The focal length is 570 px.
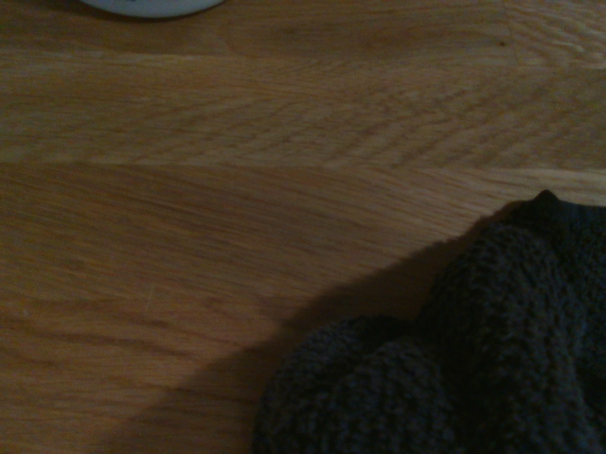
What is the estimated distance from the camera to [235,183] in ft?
0.66

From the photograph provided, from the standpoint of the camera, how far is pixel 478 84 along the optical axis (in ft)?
0.76

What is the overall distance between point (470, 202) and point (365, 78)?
0.216 ft

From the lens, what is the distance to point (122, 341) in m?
0.18

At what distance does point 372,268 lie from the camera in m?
0.20

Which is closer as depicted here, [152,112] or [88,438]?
[88,438]

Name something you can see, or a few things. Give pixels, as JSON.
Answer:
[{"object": "knitted cloth", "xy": [454, 360]}]

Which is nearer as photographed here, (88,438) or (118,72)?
(88,438)

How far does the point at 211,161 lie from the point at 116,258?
0.05m

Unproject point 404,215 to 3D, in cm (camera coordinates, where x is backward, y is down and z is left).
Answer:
(-20.4, -0.2, -3.6)

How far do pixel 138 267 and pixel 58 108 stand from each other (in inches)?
2.89

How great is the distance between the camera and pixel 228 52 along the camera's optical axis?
23.3 cm

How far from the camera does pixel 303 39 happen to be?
0.24 m

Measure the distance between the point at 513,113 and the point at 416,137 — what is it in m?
0.04

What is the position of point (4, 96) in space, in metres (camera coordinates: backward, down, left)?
(-0.217, -0.047, 0.113)

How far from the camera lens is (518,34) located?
24.6 cm

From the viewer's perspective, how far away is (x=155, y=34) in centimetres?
23.5
